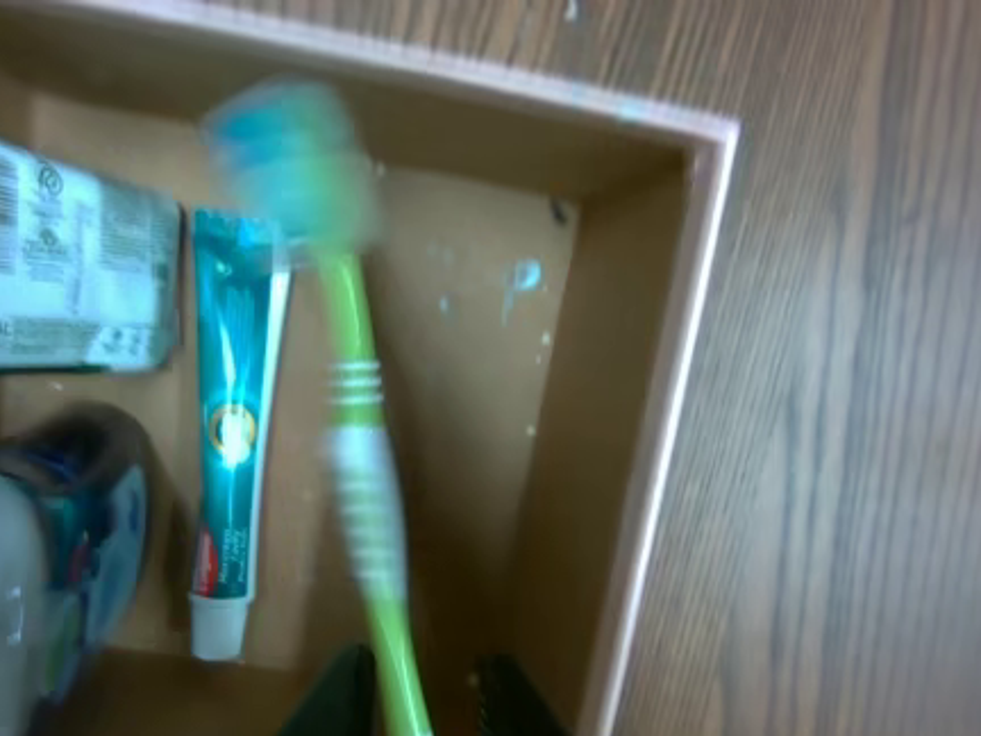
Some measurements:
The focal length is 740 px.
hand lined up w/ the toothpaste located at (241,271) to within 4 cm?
no
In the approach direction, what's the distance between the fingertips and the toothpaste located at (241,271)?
That'd be 0.164 m.
